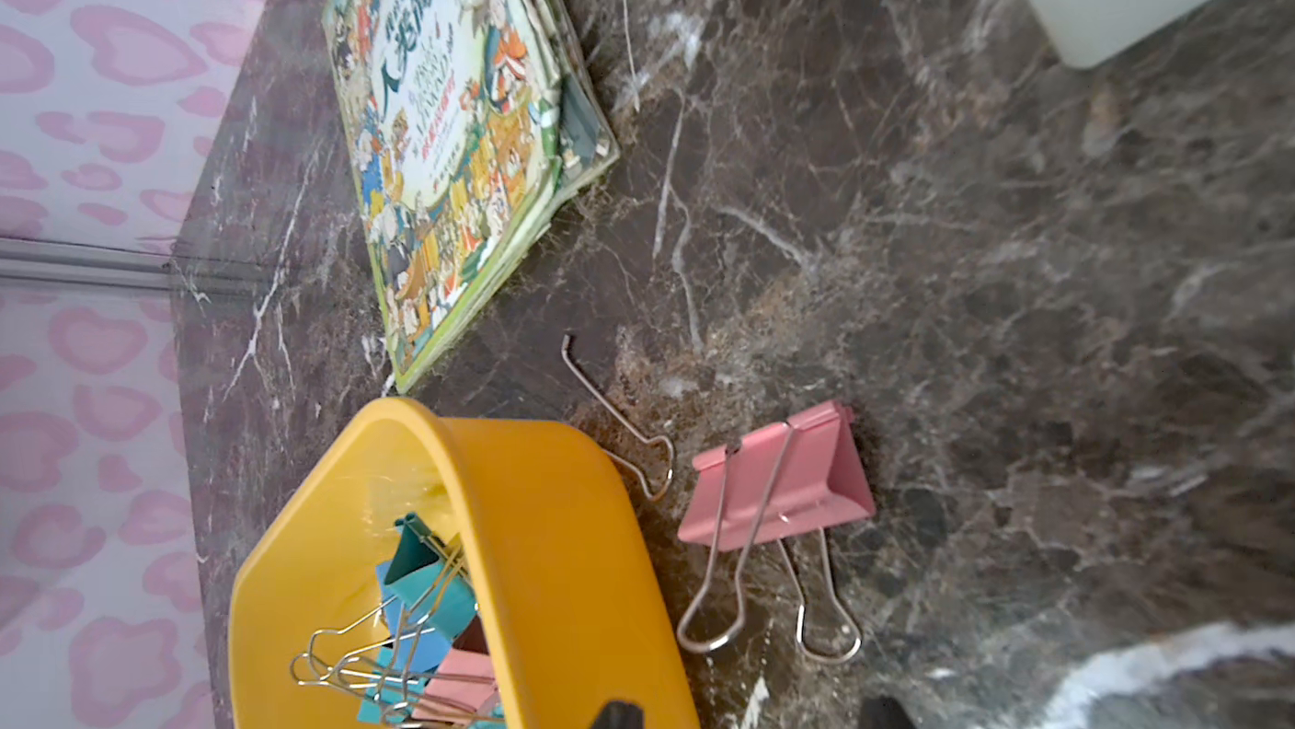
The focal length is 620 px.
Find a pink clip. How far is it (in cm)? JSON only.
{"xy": [823, 488], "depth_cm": 14.1}
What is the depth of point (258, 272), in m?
0.470
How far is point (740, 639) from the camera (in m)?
0.183
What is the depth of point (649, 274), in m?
0.205
